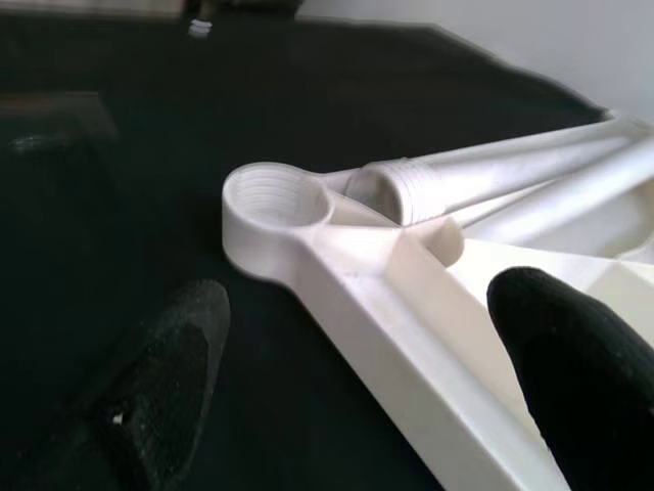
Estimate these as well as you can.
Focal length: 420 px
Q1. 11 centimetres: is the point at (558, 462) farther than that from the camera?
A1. Nope.

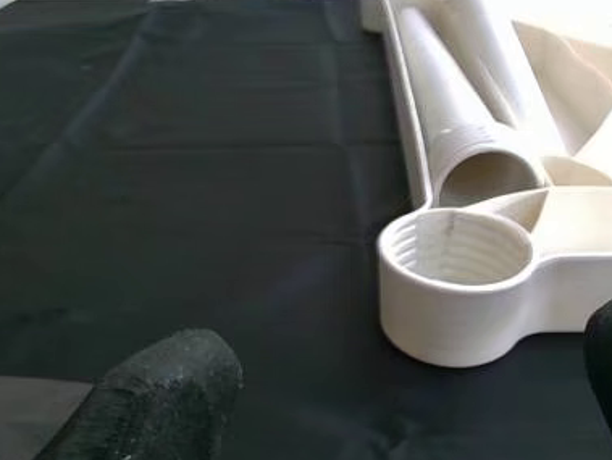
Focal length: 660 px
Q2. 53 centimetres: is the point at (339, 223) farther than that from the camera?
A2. Nope.

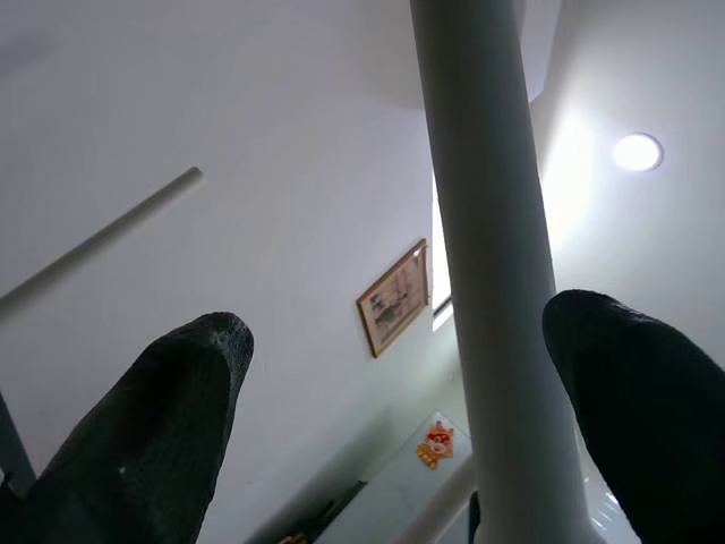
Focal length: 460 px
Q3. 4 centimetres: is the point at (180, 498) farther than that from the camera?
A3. Yep.

